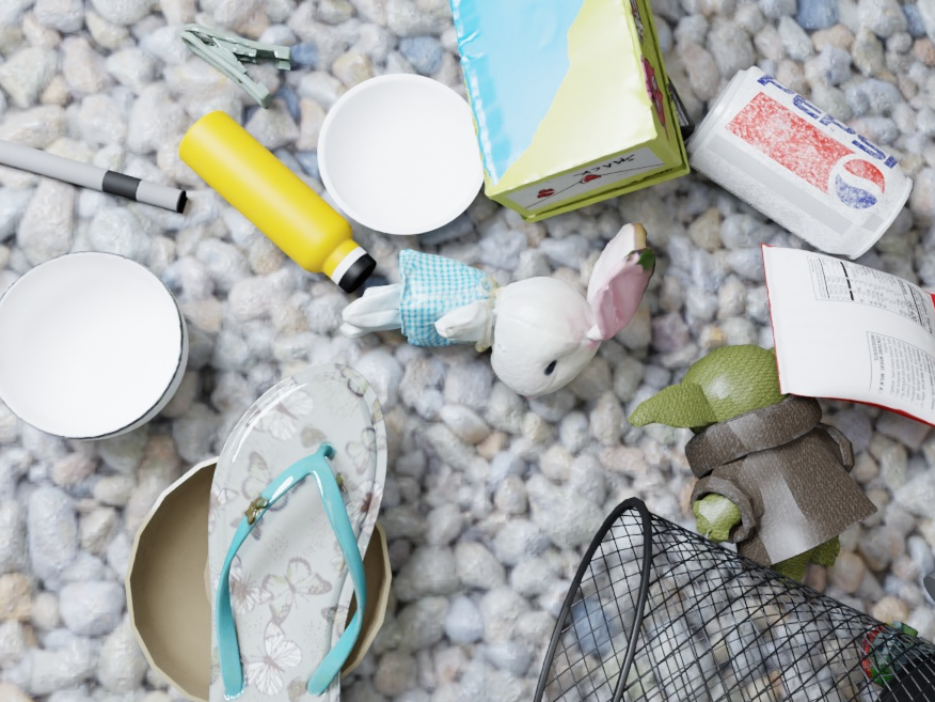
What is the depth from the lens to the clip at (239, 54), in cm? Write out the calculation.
Edge pixels: (182, 30), (270, 100)
Real span parallel to the image plane ≈ 7.7 cm
Span in the image = √((270 − 182)² + (100 − 30)²) = 112 px
Focal length ≈ 980 px
Distance from the camera = focal length × real span / span in the image = 980 × 7.7 / 112 = 67.4 cm
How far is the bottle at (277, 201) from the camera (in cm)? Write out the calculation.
Edge pixels: (191, 126), (365, 281)
Real span parallel to the image plane ≈ 15.3 cm
Span in the image = √((365 − 191)² + (281 − 126)²) = 233 px
Distance from the camera = focal length × real span / span in the image = 980 × 15.3 / 233 = 64.4 cm
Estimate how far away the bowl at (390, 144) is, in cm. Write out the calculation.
Edge pixels: (316, 154), (480, 154)
Real span parallel to the image plane ≈ 11.0 cm
Span in the image = 480 − 316 = 164 px
Distance from the camera = focal length × real span / span in the image = 980 × 11.0 / 164 = 65.7 cm
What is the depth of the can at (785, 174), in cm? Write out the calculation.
Edge pixels: (710, 107), (890, 226)
Real span parallel to the image plane ≈ 14.7 cm
Span in the image = √((890 − 710)² + (226 − 107)²) = 216 px
Distance from the camera = focal length × real span / span in the image = 980 × 14.7 / 216 = 66.7 cm
